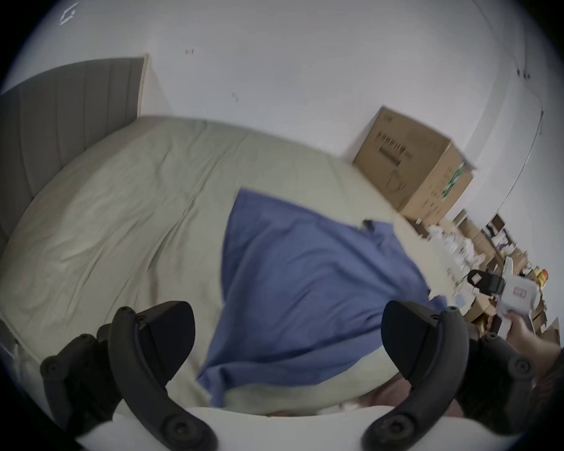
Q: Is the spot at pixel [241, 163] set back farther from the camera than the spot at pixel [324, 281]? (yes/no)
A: yes
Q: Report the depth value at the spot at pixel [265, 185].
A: Roughly 21.0 in from the viewpoint.
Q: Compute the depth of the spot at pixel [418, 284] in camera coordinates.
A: I'd say 16.6 in.
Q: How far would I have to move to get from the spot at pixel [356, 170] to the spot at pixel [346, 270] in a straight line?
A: It comes to 36.8 in.
